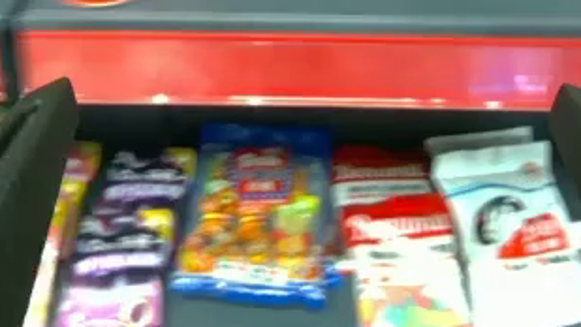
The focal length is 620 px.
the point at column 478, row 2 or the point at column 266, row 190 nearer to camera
point at column 478, row 2
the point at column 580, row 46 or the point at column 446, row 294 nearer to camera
point at column 580, row 46
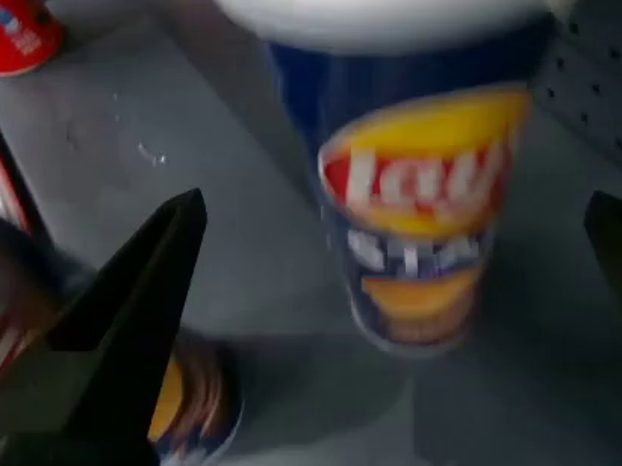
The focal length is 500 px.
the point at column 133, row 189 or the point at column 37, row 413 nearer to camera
point at column 37, row 413
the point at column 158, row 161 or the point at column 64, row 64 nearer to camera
point at column 158, row 161
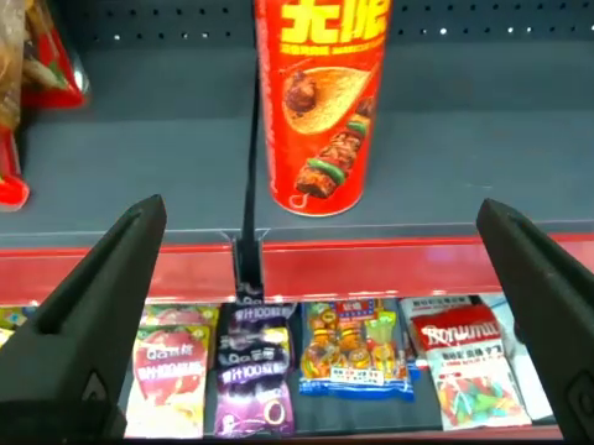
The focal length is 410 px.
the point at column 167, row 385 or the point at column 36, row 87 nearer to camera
point at column 36, row 87
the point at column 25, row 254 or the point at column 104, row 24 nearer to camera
point at column 25, row 254
